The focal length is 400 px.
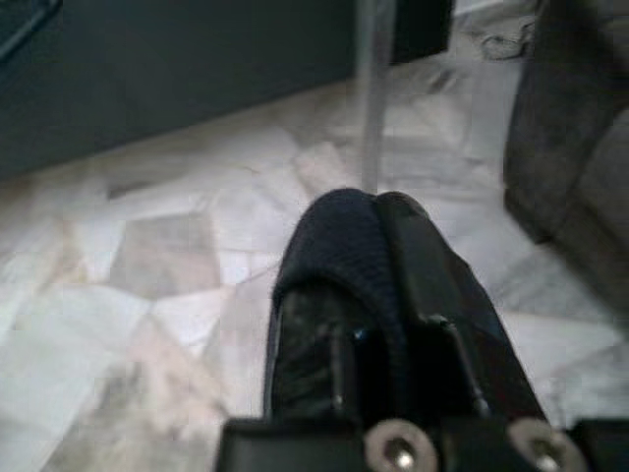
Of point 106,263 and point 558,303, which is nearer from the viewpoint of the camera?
point 558,303

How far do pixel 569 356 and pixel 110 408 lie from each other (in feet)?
2.954

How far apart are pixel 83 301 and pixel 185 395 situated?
1.200 feet

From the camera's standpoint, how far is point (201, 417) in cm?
74.3

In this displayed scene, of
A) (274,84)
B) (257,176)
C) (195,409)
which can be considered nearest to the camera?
(195,409)

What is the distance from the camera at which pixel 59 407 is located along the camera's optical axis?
0.791 m

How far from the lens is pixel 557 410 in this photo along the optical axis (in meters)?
0.699

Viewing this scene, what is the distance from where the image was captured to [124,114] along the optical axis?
86.6 centimetres

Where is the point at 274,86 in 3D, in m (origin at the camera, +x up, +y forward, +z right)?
(0.335, 0.918, -0.095)

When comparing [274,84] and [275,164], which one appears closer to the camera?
[274,84]

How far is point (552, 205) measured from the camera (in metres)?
0.770

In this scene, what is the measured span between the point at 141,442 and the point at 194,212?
0.547m

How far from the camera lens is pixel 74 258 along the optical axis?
3.315ft

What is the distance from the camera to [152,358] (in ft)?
2.706

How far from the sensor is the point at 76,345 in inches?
33.90

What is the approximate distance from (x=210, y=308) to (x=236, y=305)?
0.190 ft

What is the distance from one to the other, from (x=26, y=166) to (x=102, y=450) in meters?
0.627

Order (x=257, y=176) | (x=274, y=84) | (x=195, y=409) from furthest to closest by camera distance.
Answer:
(x=257, y=176) > (x=274, y=84) > (x=195, y=409)

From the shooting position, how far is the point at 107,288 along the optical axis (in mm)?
939

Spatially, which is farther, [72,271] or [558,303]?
[72,271]

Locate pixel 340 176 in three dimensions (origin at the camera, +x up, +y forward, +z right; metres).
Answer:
(0.146, 1.073, 0.068)

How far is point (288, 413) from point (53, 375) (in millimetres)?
971

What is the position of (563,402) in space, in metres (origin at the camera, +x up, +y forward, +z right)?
(-0.309, 0.708, 0.446)
